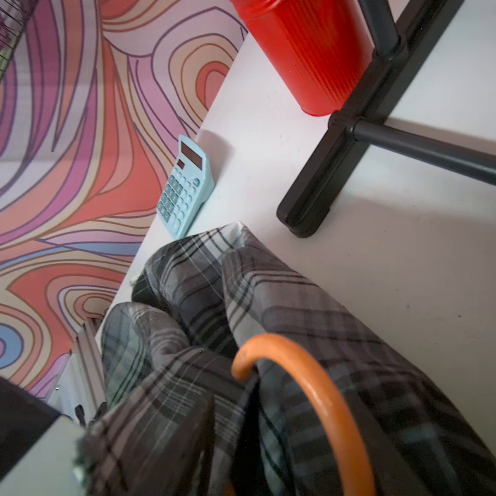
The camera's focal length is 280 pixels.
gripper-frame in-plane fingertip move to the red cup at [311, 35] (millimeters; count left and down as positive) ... (-28, -140)
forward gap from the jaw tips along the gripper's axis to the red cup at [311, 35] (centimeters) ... 26.6
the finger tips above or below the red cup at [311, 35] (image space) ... below
